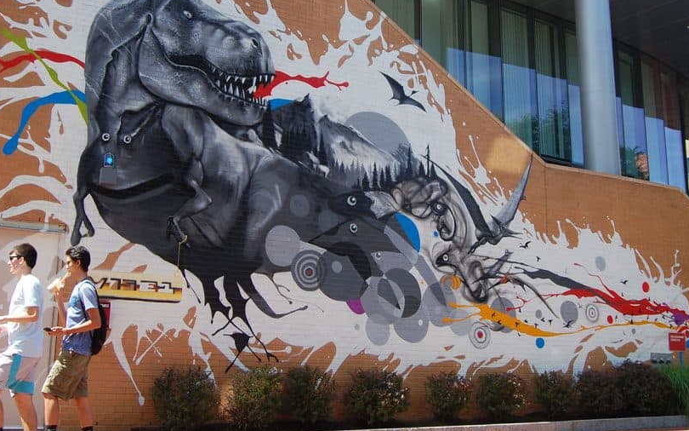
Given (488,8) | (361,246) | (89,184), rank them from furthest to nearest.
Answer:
(488,8) → (361,246) → (89,184)

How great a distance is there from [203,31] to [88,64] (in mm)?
1861

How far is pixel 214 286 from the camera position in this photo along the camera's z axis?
1124cm

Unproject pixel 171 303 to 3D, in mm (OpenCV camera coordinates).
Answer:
(-2395, 1218, 10868)

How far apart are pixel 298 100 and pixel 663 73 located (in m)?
16.6

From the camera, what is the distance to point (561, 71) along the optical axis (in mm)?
21843

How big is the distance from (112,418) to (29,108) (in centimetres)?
422

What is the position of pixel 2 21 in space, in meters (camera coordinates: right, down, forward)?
(-4.55, -2.57, 10.45)

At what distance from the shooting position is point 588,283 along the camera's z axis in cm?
1496

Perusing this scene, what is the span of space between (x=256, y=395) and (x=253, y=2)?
239 inches

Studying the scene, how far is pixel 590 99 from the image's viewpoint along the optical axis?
17.1 meters

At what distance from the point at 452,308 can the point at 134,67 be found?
6436mm

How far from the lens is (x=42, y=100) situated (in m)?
10.5

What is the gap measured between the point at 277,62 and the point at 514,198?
16.9 ft

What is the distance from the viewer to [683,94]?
25428mm

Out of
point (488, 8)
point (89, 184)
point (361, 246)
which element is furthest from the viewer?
point (488, 8)

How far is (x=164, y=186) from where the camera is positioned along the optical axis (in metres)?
11.1

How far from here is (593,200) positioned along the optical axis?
15469 millimetres

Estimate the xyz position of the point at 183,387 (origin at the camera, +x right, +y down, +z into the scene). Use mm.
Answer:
(-2081, 2214, 10151)

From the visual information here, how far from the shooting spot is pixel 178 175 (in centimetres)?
1128

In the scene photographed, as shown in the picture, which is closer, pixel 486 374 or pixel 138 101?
pixel 138 101

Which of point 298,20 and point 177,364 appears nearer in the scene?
point 177,364
